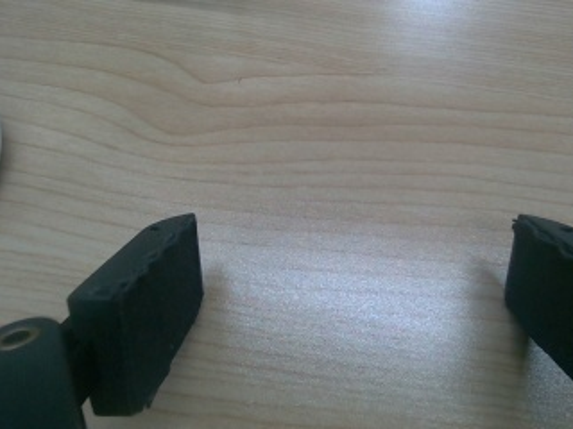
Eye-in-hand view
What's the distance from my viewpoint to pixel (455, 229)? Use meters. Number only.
0.109
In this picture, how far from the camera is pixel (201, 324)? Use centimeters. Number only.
10.2
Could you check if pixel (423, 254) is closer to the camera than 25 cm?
yep
